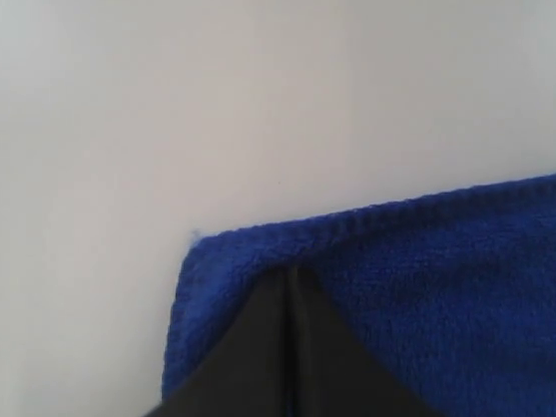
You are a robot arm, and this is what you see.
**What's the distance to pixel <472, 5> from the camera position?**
~14.3 centimetres

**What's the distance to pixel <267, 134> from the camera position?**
~13.2 centimetres

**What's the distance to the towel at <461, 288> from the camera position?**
~12.4 centimetres

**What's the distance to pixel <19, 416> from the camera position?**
~11.8 centimetres

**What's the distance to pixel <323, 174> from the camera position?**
~13.2 centimetres

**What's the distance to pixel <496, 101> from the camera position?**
~13.9 centimetres

